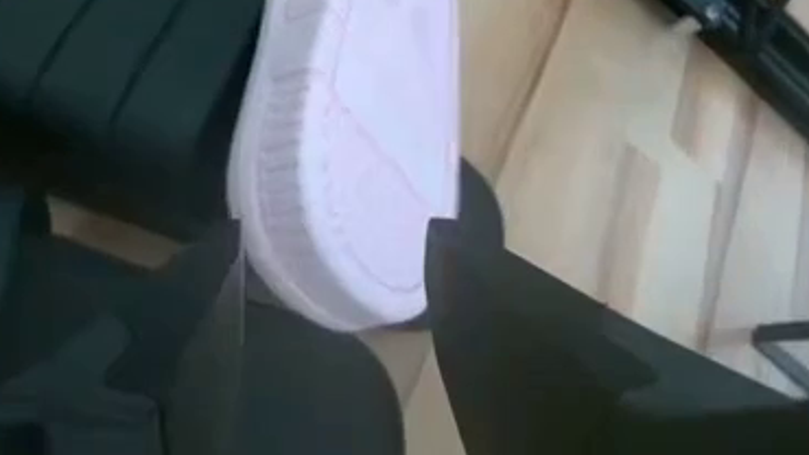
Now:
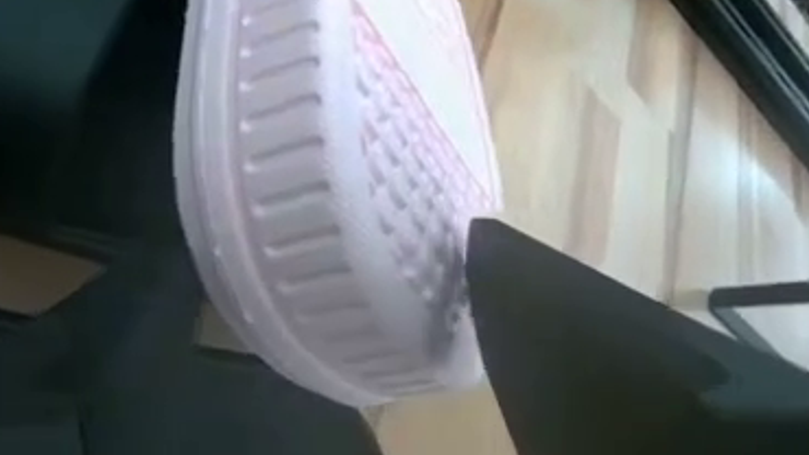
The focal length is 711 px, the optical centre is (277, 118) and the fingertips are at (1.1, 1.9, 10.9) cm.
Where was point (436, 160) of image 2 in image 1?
[396, 196]
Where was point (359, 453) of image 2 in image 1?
[367, 372]
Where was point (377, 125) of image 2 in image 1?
[343, 178]
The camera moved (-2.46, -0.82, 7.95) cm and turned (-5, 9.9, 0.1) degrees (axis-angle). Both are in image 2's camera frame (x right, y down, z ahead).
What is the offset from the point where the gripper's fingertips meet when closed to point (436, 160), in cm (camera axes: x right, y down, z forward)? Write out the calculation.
Same point in image 1: (396, 196)
Lens distortion: small
Without the rotation = (396, 196) rotated by (5, -9.9, -0.1) degrees = (272, 133)
Shift in x = 272 − 436 = -164 px
Pixels from centre = 272 − 277 = -5 px
Depth = (focal length × move right − pixels from centre × move ahead) ÷ shift = (711 × (-2.46) − (-5) × 7.95) ÷ (-164) = (-1749.06 − (-39.75)) ÷ (-164) = -1709.31 ÷ (-164) = 10.4 cm
Right of the camera = (x − centre x) × depth ÷ focal length = (436 − 277) × 10.4 ÷ 711 = 2.3 cm
Down from the camera = (y − centre y) × depth ÷ focal length = (160 − 118) × 10.4 ÷ 711 = 0.6 cm
Offset = (right, down, depth) − fingertips = (2.3, 0.6, 10.4) − (1.1, 1.9, 10.9) = (1.2, -1.3, -0.5) cm
Between the fingers? maybe
